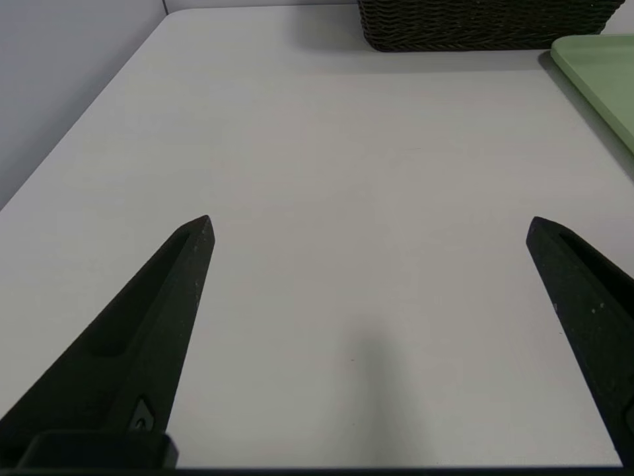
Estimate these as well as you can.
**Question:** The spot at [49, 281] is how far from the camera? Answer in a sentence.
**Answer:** Relative to the camera, the spot at [49, 281] sits at a depth of 23.8 centimetres.

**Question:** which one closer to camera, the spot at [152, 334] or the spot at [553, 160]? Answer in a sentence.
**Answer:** Looking at the spot at [152, 334] and the spot at [553, 160], the camera sits closer to the spot at [152, 334].

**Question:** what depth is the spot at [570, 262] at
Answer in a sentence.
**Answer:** The camera sees the spot at [570, 262] at a depth of 9.6 centimetres.

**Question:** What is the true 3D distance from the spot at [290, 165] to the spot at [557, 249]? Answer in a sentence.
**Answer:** The spot at [290, 165] and the spot at [557, 249] sit about 22.1 centimetres from each other.

